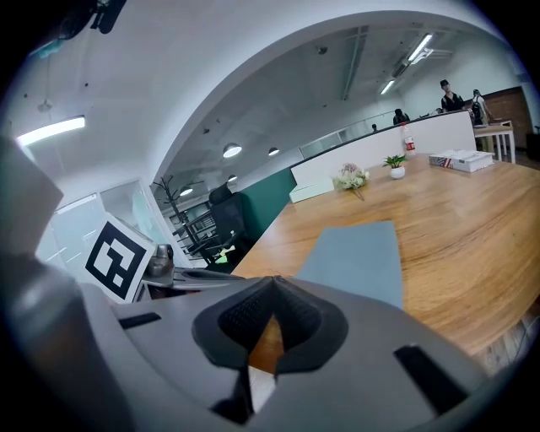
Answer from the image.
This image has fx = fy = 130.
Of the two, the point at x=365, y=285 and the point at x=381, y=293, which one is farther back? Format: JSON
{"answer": "point at x=365, y=285"}

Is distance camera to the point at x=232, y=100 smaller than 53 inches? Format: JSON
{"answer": false}

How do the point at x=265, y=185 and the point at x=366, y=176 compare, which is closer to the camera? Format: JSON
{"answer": "point at x=366, y=176"}

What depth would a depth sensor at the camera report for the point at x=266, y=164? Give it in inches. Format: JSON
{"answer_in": 223.2}

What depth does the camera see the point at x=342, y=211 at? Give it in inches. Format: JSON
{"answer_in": 14.0}

